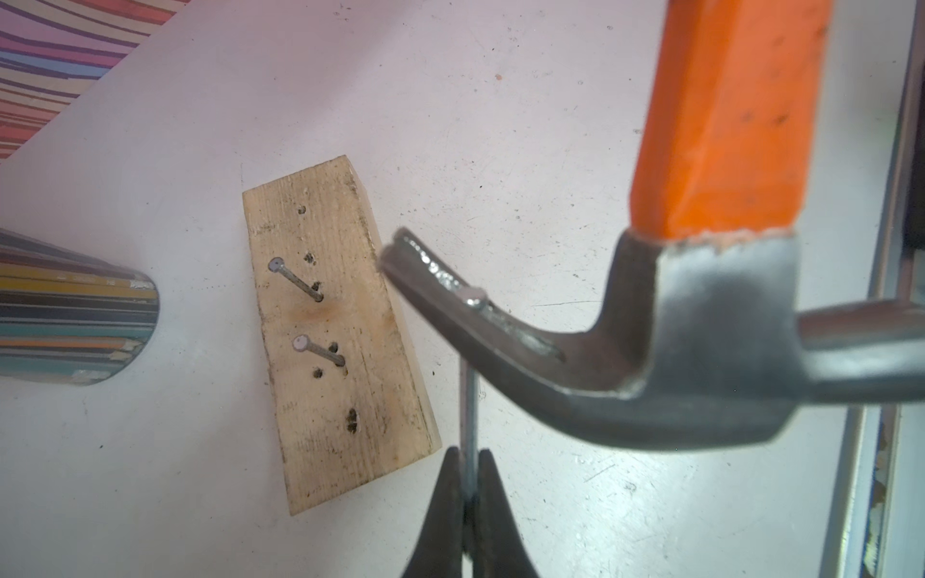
The physical width of the board comes out to eight centimetres.
A ruler laid along the board would read about twenty centimetres.
Measured from the camera, the board is eighteen centimetres away.
